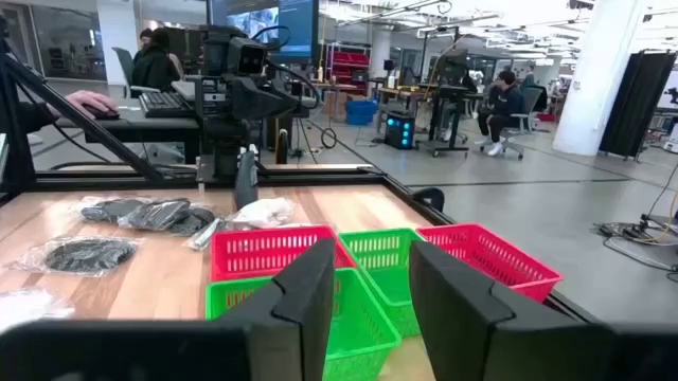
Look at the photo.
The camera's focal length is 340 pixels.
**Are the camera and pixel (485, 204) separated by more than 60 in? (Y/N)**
Y

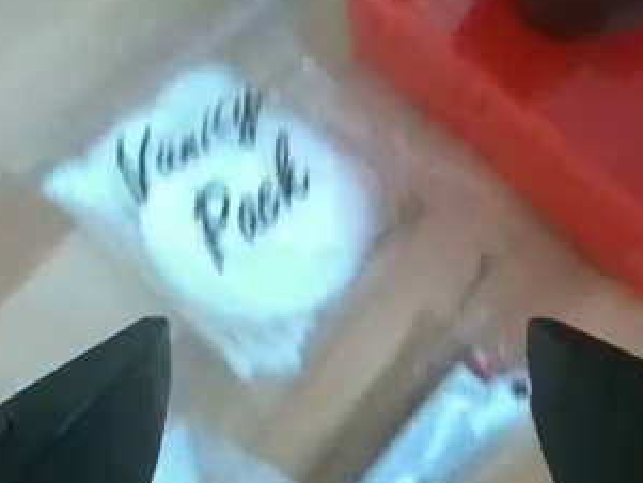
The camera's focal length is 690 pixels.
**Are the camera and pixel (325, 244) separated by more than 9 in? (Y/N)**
N

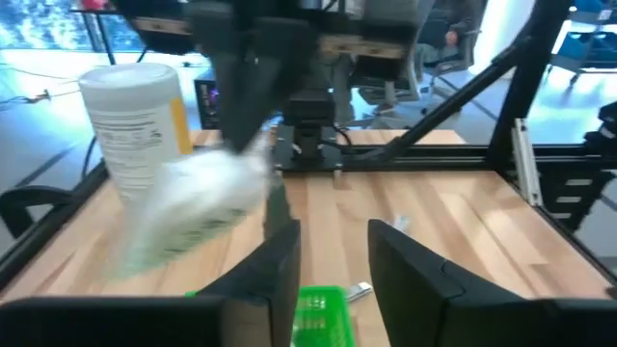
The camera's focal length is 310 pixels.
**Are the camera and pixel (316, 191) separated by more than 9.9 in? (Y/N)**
Y

